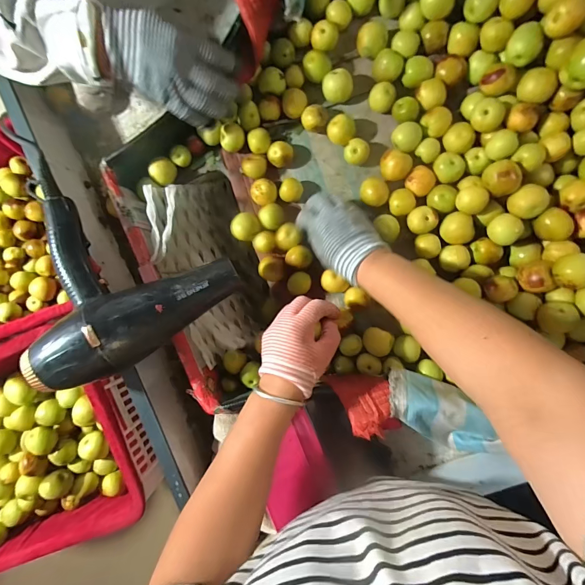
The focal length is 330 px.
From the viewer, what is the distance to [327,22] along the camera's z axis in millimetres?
436

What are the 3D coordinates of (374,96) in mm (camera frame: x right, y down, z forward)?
(109, -261, 441)

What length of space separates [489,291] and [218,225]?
413mm

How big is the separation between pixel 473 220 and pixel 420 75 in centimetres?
20.2

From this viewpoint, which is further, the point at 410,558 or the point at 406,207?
the point at 406,207

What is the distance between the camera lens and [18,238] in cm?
62.4

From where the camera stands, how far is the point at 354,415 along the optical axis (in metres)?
0.39

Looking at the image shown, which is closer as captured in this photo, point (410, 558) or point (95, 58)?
point (410, 558)

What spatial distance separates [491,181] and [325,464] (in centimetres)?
42.2

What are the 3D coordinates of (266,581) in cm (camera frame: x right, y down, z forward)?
(-1.8, 20.3, 23.3)

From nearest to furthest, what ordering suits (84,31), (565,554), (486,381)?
(565,554) → (486,381) → (84,31)

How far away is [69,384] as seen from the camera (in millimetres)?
360

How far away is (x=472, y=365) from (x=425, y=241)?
20.8 centimetres

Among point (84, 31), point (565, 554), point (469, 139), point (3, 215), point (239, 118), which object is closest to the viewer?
point (565, 554)

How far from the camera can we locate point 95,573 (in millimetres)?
1356

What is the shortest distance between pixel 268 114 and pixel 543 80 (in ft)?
1.10

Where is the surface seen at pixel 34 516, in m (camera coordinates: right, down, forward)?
(-0.480, 0.417, 0.617)

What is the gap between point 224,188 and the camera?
21.78 inches

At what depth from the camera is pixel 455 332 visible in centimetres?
29.4

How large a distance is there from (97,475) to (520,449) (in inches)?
26.15

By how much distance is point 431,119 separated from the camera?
1.410ft

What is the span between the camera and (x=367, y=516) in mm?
263

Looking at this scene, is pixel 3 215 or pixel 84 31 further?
pixel 3 215
